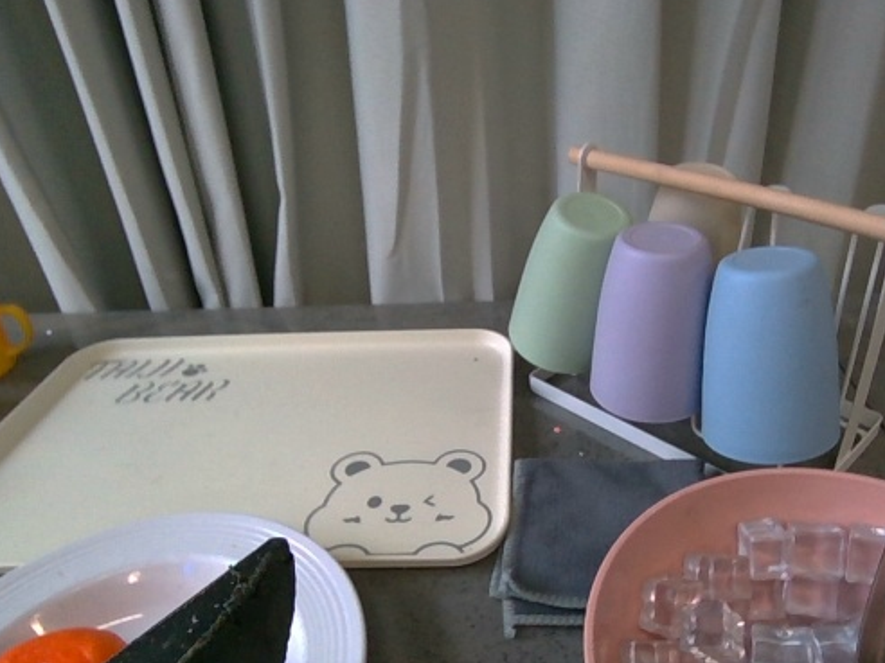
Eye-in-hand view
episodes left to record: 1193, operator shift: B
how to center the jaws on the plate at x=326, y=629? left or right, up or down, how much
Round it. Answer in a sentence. Aligning the claw with the plate at x=326, y=629 in the gripper frame takes 11 cm to the left and 19 cm down.
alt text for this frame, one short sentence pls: A countertop with dishes, a bear tray and a rack of pastel cups in front of a grey curtain.
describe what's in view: A dark gripper tip reaches over a white plate with an orange item on it, near a cream bear tray, a folded grey cloth, upside-down cups on a rack and a pink bowl of clear cubes.
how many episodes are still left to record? 1193 episodes
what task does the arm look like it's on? Probably handling items on a tabletop
